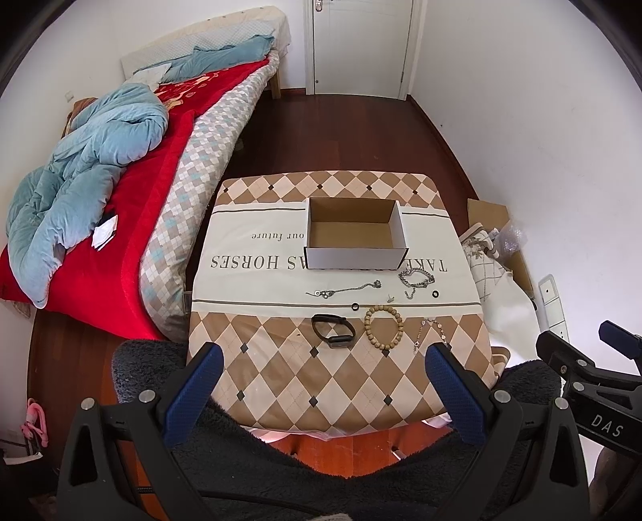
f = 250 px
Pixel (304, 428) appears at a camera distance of 33.4 centimeters.
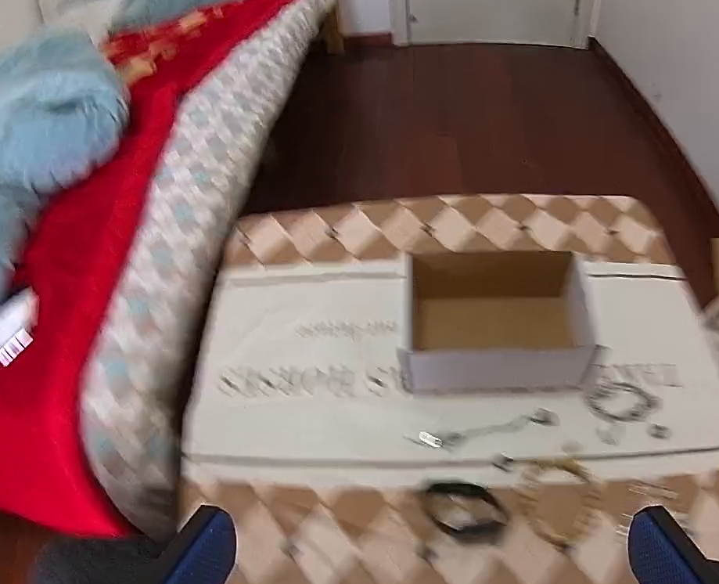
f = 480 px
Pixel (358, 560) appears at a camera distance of 35.4 centimeters.
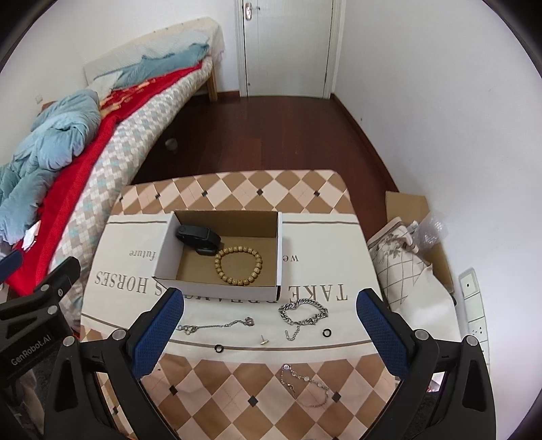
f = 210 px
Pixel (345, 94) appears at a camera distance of 151.0 centimeters.
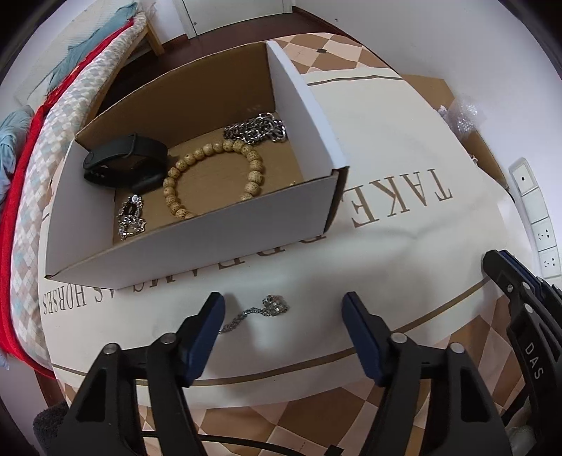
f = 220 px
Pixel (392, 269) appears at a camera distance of 12.3 centimeters.
